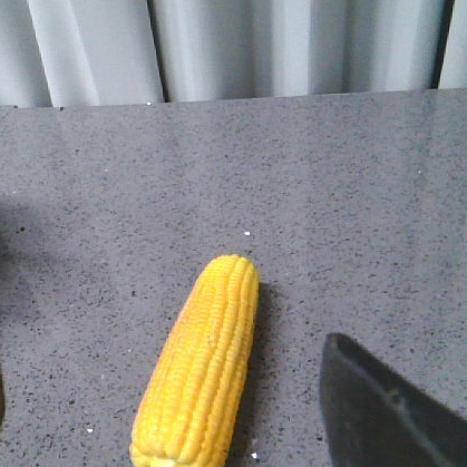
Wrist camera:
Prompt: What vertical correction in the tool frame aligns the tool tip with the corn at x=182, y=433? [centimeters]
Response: down 11.6

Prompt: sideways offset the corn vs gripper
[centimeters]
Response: right 1.3

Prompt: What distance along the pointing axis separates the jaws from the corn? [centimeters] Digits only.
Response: 11.4

